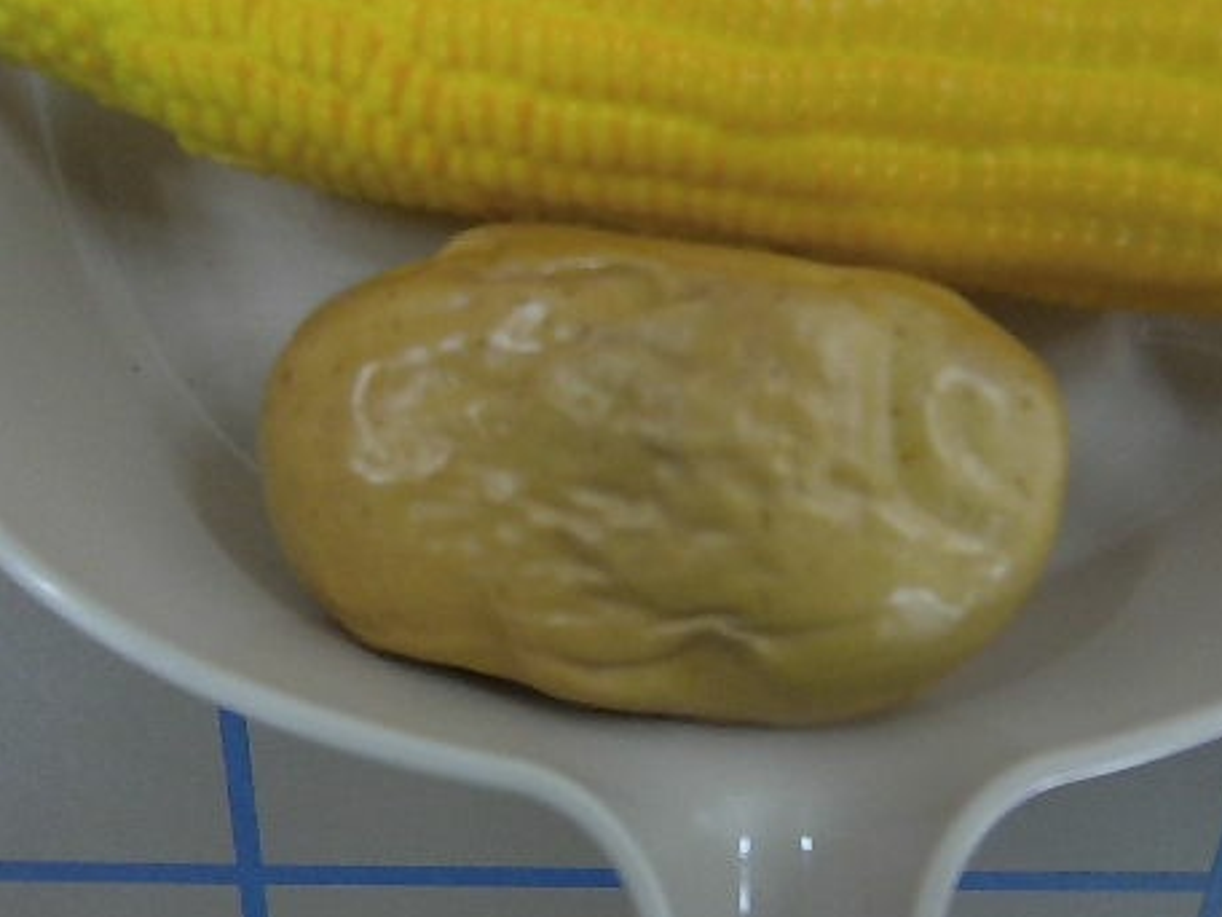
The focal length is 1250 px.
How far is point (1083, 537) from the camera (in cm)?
18.5
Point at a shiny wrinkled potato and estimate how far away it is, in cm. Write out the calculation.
Pixel: (620, 473)
Edges: (265, 425), (1054, 529)
Size in pixels = sqrt((1054 - 265)^2 + (529 - 425)^2) = 796 px
Real size ≈ 9.1 cm
Distance = focal length * real size / size in pixels = 1250 * 9.1 / 796 = 14.3 cm
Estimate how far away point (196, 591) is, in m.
0.148
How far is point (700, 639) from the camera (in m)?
0.142
